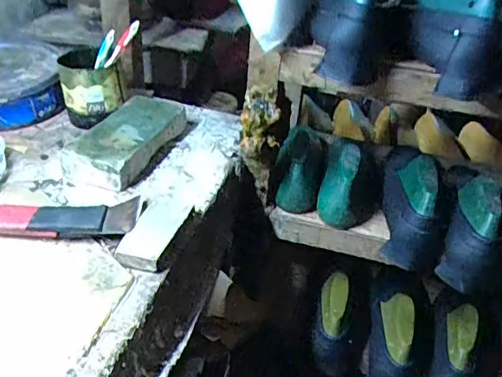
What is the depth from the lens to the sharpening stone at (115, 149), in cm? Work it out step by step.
Edges: (73, 183), (182, 104)
True span parallel to the image plane ~ 18.4 cm
Span in the image = sqrt((182 - 73)**2 + (183 - 104)**2) = 135 px
Focal length ~ 510 px
Distance from the camera = focal length * true span / span in the image = 510 * 18.4 / 135 = 69.5 cm
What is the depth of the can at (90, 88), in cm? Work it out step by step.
Edges: (80, 47), (95, 124)
True span parallel to the image plane ~ 11.6 cm
Span in the image = sqrt((95 - 80)**2 + (124 - 47)**2) = 78 px
Distance from the camera = focal length * true span / span in the image = 510 * 11.6 / 78 = 75.8 cm
